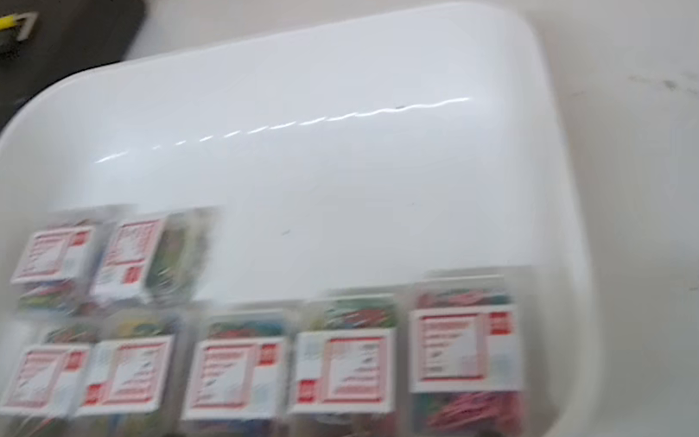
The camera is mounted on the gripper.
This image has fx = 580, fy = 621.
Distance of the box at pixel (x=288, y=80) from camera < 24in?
yes
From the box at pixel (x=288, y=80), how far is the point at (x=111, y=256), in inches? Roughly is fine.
6
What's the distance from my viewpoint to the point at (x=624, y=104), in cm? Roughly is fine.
35
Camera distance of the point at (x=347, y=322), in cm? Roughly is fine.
30
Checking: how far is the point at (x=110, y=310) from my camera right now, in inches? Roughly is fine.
14
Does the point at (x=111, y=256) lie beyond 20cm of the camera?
yes
